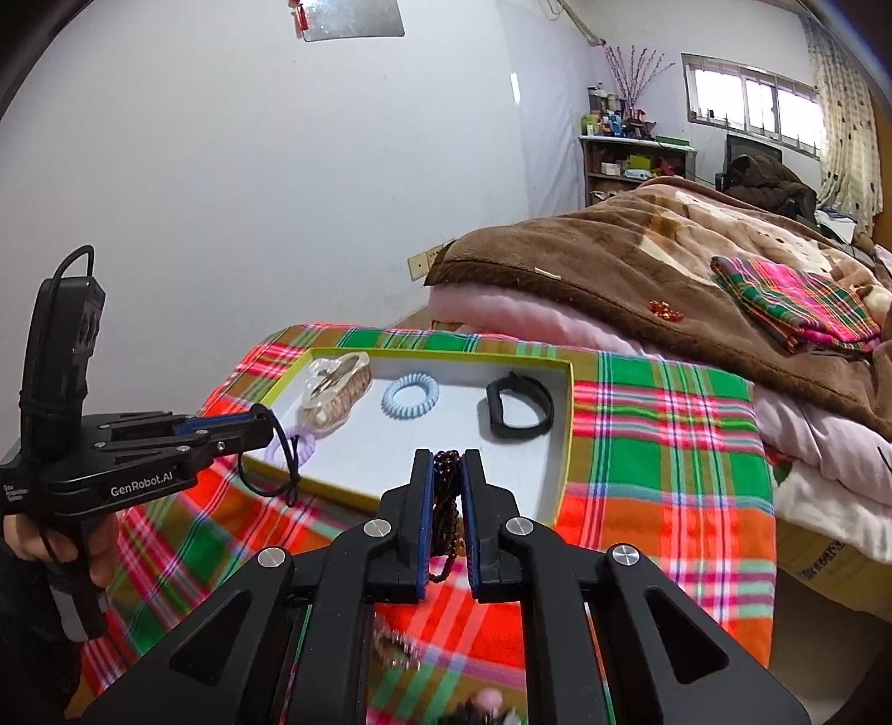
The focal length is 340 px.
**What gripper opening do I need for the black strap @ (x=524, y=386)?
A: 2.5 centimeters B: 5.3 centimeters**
B: 5.3 centimeters

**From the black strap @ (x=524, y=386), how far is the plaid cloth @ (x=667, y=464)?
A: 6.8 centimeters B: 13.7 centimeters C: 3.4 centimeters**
B: 13.7 centimeters

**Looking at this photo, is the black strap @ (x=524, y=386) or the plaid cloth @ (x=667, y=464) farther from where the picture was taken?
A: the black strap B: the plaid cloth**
A: the black strap

